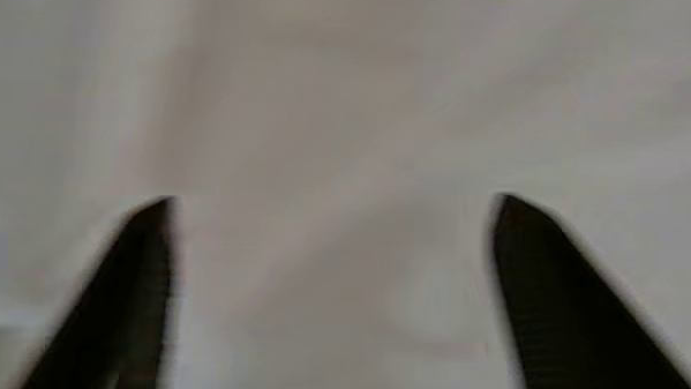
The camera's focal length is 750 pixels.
distance camera the spot at column 659, row 194
A. 0.163 meters B. 0.243 meters C. 0.362 meters D. 0.110 meters
C
distance camera the spot at column 389, row 185
A. 0.328 meters B. 0.167 meters C. 0.085 meters
A
distance camera the spot at column 147, row 125
A. 0.029 meters B. 0.295 meters C. 0.137 meters D. 0.063 meters
B
distance camera the spot at column 402, row 322
A. 0.652 meters B. 0.336 meters
B
distance camera the spot at column 234, row 126
A. 0.516 meters B. 0.184 meters C. 0.308 meters
C
distance camera the spot at column 470, row 192
A. 3.316 meters B. 0.337 meters C. 1.547 meters D. 0.721 meters
B
Between the spot at column 470, row 192 and the spot at column 88, row 7, what's the distance?
A. 0.176 meters B. 0.286 meters C. 0.752 meters D. 0.464 meters
A
Does the spot at column 88, row 7 fall at a range of less than 0.12 meters from the camera?
A. No B. Yes
A
